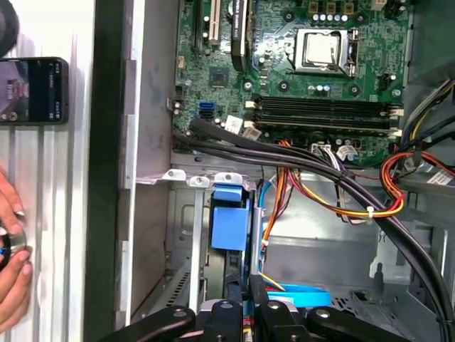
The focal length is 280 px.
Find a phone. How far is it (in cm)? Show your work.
Pixel: (33, 83)
Endpoints: (34, 58), (34, 125)
Size in pixels = 125 - 58 = 67 px
Real size ≈ 7.9 cm
Depth = focal length * real size / size in pixels = 280 * 7.9 / 67 = 33.0 cm
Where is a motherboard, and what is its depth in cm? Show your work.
Pixel: (306, 73)
Endpoints: (176, 66), (403, 84)
Size in pixels = sqrt((403 - 176)^2 + (84 - 66)^2) = 228 px
Real size ≈ 24.4 cm
Depth = focal length * real size / size in pixels = 280 * 24.4 / 228 = 30.0 cm
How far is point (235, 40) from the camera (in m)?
0.238
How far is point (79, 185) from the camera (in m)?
0.346
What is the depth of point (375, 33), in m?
0.293
